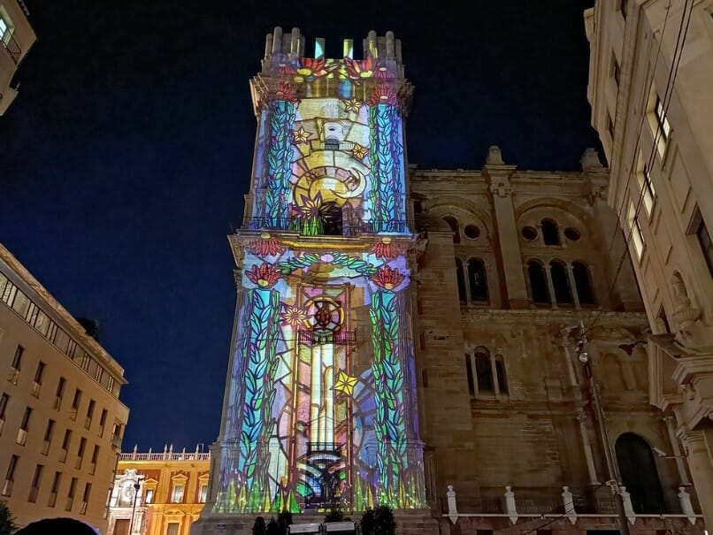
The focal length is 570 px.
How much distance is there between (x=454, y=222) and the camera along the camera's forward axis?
34.5 metres

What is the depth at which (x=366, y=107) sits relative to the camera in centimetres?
3028

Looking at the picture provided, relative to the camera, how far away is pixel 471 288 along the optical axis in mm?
32344

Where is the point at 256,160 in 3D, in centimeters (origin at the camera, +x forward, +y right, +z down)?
(2841, -503, -537)

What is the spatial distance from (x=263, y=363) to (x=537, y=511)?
511 inches

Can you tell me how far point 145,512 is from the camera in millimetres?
50000

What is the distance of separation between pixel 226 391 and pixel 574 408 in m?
16.0

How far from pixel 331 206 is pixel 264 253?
4876 mm

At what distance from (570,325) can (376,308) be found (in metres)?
11.1

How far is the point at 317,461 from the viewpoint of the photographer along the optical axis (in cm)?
2155

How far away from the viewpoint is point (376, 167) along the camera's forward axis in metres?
28.4

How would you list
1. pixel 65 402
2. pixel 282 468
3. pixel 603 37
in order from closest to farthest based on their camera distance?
pixel 603 37, pixel 282 468, pixel 65 402

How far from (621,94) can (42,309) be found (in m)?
27.0

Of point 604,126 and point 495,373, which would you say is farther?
point 495,373

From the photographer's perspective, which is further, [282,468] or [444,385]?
[444,385]

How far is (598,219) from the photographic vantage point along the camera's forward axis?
3347 cm

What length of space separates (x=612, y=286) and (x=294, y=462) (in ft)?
65.9

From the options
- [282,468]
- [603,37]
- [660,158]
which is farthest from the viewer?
[282,468]

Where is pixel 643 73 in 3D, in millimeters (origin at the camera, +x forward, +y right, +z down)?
(13352, 6764, -4565)

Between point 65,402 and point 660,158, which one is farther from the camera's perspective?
point 65,402

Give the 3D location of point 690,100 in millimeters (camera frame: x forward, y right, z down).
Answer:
(10984, 6474, -3241)

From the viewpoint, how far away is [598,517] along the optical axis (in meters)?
22.5

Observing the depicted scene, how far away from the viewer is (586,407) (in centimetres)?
2642
